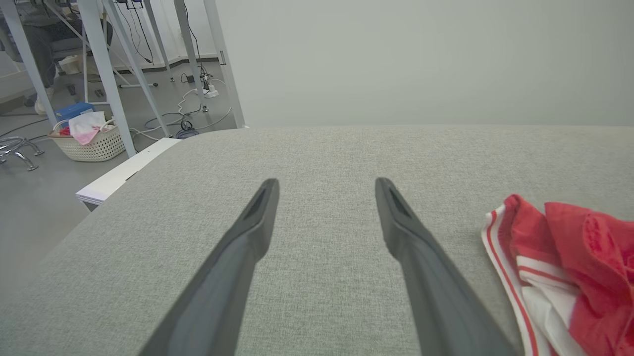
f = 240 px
Input: Quick one: how much further out is pixel (166, 102) than pixel (484, 181)?
[A] 1598 centimeters [B] 341 centimeters [C] 738 centimeters [D] 157 centimeters
Output: [D]
Input: Depth-wise, pixel (358, 58) or pixel (287, 196): which comes first?
[A] pixel (287, 196) [B] pixel (358, 58)
Output: [A]
Input: what's the gap in depth from pixel (320, 327) to pixel (584, 185)
[A] 5 centimeters [B] 9 centimeters
Output: [B]
Input: camera to pixel (172, 230) distance pls
[A] 41 centimeters [B] 26 centimeters
Output: [B]
Input: Any idea how far pixel (172, 230) is from pixel (484, 181)?
[A] 35 centimeters [B] 53 centimeters
Output: [A]
